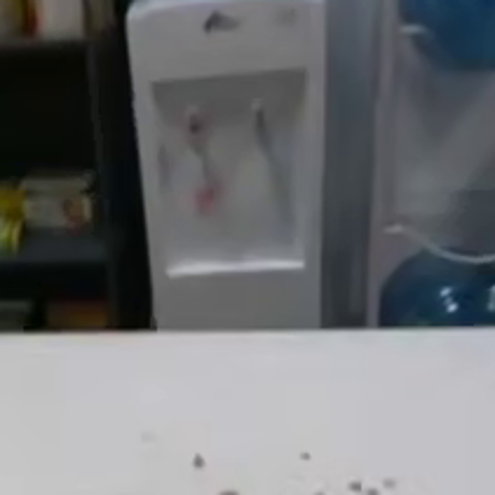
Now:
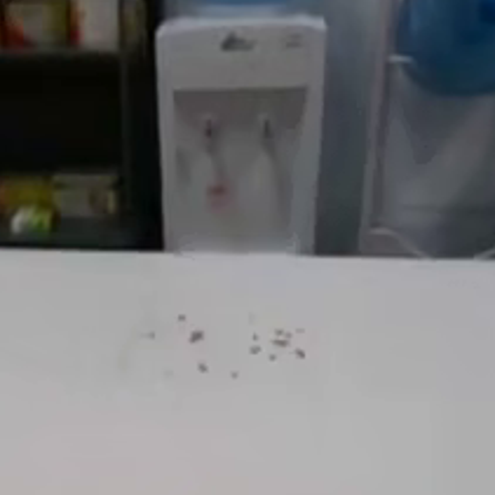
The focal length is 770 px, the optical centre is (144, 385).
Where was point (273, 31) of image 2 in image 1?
[263, 6]
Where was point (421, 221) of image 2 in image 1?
[433, 210]
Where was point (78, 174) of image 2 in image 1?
[49, 179]
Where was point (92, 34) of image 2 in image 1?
[53, 20]
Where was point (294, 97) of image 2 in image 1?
[291, 81]
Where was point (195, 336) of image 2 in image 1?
out of view
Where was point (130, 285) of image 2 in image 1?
[115, 396]
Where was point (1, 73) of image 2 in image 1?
out of view
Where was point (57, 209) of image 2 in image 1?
[26, 220]
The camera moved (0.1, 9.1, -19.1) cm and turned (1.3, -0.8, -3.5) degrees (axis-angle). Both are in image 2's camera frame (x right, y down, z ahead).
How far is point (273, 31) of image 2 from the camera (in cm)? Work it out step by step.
Same point in image 1: (263, 6)
Lens distortion: small
Corrected for the turn = (263, 6) rotated by (-1.3, 0.8, 3.5) degrees = (295, 35)
Shift in x = 295 - 273 = 22 px
Pixels from centre = 295 - 144 = 151 px
Depth = (focal length * move right - pixels from centre * move ahead) / shift = (770 * 0.1 - 151 * (-19.1)) / 22 = (77 - (-2884.1)) / 22 = 2961.1 / 22 = 134.6 cm
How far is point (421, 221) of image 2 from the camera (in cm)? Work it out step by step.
Same point in image 1: (433, 210)
Lens distortion: small
Corrected for the turn = (433, 210) rotated by (-1.3, 0.8, 3.5) degrees = (454, 246)
Shift in x = 454 - 421 = 33 px
Pixels from centre = 454 - 144 = 310 px
Depth = (focal length * move right - pixels from centre * move ahead) / shift = (770 * 0.1 - 310 * (-19.1)) / 33 = (77 - (-5921)) / 33 = 5998 / 33 = 181.8 cm
